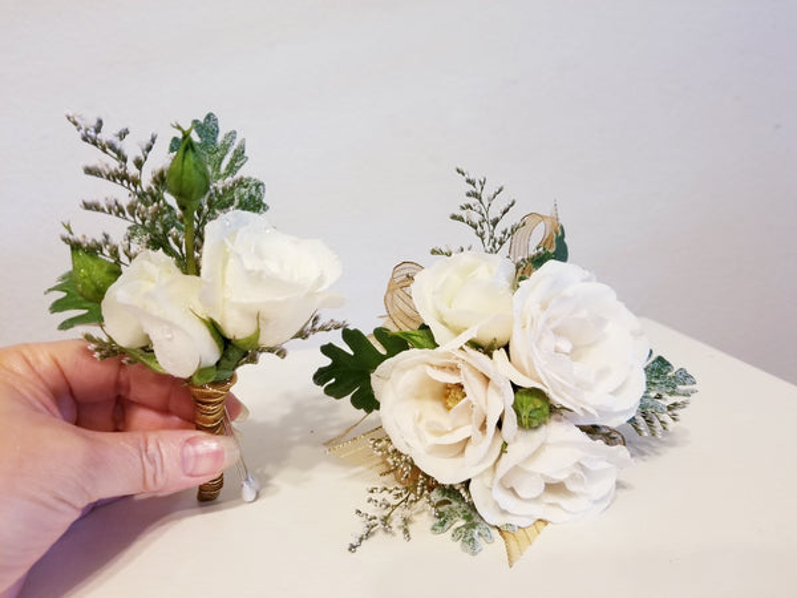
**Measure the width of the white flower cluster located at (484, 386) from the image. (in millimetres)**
About 89 mm

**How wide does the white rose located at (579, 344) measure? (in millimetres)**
About 56 mm

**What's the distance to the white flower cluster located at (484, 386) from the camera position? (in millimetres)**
About 300 mm

